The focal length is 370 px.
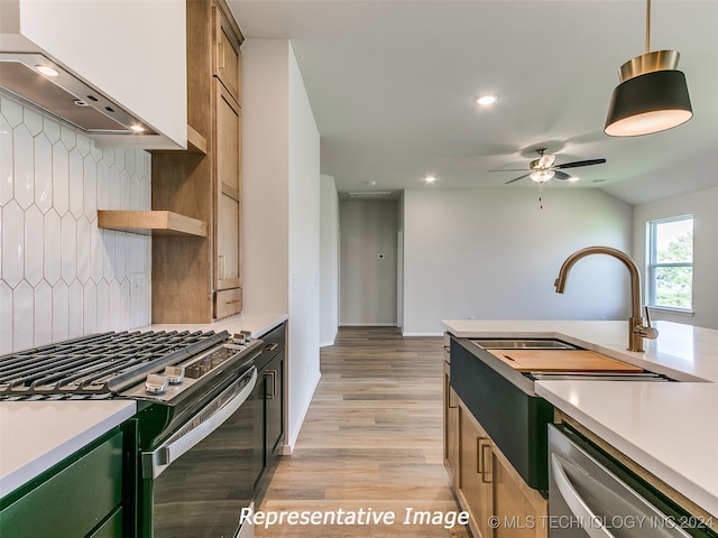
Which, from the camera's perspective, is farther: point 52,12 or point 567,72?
point 567,72

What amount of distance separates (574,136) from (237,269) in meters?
3.87

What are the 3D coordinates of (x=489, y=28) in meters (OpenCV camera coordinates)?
(0.80, -1.47, 2.25)

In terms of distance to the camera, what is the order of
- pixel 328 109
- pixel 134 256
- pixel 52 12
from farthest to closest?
1. pixel 328 109
2. pixel 134 256
3. pixel 52 12

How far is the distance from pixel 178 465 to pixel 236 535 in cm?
63

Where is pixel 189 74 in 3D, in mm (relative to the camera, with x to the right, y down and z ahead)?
(-931, -1066, 2025)

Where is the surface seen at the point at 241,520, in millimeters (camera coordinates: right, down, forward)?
(-441, 948, 1393)

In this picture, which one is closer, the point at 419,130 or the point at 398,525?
the point at 398,525

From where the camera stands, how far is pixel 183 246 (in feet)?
6.68

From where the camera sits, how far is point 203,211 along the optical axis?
2002 mm

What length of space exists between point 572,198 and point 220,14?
659 cm

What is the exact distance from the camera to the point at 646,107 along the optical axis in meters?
1.39

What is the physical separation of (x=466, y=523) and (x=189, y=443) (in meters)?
1.45

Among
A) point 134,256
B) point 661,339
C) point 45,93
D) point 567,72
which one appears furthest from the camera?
point 567,72

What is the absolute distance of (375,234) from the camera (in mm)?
7852

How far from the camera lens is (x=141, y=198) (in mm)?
1956

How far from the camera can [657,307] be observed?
20.7 ft

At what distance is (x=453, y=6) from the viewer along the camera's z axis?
2.06m

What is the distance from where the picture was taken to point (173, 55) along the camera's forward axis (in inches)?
60.4

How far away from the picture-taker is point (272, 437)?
1.90m

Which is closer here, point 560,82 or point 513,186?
point 560,82

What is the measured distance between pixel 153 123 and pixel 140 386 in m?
0.99

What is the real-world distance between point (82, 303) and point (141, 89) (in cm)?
88
